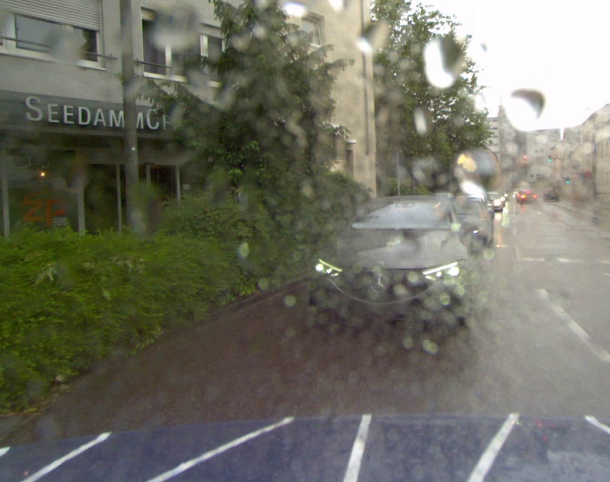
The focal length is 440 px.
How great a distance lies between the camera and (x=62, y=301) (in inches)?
167

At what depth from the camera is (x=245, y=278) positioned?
21.7 feet

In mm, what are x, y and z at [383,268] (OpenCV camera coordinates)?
(910, 297, 4798)

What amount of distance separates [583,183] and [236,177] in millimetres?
58219

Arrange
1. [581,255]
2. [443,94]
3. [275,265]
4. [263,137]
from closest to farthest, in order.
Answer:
1. [275,265]
2. [263,137]
3. [581,255]
4. [443,94]

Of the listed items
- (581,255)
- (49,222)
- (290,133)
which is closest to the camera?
(290,133)

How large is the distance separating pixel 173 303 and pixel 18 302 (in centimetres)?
140

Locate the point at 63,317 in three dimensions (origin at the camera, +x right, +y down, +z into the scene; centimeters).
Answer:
(-197, 62, 410)

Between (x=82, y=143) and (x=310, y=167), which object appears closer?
(x=310, y=167)

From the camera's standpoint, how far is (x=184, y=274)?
5.49 m

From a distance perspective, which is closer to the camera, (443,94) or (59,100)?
(59,100)

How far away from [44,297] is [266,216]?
13.9 ft

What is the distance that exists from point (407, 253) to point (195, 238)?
306 centimetres

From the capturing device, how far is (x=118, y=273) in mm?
4898

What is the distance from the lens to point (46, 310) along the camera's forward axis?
13.4ft

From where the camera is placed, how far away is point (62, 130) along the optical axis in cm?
901

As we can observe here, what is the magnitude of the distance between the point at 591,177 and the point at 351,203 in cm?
4477

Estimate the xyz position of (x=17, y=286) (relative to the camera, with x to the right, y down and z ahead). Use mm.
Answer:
(-2481, 374, 4346)

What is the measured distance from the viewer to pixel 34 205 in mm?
11615

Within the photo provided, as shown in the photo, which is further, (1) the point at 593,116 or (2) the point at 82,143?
(1) the point at 593,116

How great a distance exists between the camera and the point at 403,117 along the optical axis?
23186 millimetres

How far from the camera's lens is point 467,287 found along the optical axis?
4586 millimetres

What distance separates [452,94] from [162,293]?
26.6 meters
